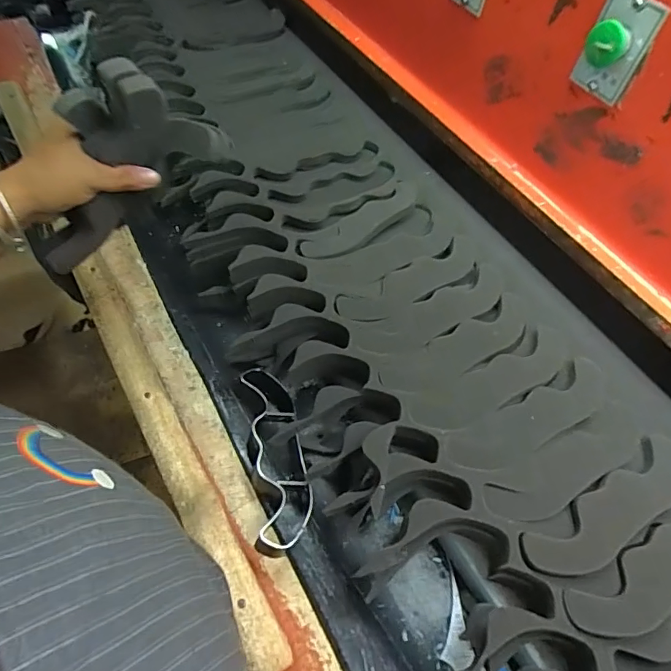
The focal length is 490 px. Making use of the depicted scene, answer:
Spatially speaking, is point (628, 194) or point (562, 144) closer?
point (628, 194)

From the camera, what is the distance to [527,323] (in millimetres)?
577

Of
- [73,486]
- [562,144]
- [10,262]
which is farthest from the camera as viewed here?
[10,262]

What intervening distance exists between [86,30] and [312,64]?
0.423m

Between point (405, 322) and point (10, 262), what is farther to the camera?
point (10, 262)

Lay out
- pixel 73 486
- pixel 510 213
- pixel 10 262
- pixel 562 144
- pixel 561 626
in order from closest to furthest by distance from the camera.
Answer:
1. pixel 73 486
2. pixel 561 626
3. pixel 562 144
4. pixel 510 213
5. pixel 10 262

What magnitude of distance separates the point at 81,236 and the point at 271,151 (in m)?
0.348

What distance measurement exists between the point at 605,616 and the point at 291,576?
0.277m

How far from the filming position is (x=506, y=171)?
0.638 meters

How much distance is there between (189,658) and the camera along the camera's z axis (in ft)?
0.812

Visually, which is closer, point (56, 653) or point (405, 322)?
point (56, 653)

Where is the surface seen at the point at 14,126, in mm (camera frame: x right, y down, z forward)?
(-509, -331, 775)

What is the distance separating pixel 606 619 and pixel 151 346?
0.539 meters

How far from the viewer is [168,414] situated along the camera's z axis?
52.7 centimetres

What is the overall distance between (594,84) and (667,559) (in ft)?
1.530

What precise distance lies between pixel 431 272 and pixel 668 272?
0.842 ft

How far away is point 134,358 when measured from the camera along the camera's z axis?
563mm

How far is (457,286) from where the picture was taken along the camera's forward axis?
599 mm

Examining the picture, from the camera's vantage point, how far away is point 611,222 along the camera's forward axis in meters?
0.552

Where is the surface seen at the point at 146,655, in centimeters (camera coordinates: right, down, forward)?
(-9.0, 15.2, 23.3)

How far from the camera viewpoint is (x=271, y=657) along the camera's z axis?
413 millimetres

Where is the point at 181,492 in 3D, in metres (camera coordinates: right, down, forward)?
(-0.149, 0.152, 0.475)

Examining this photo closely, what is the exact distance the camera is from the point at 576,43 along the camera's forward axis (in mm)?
518
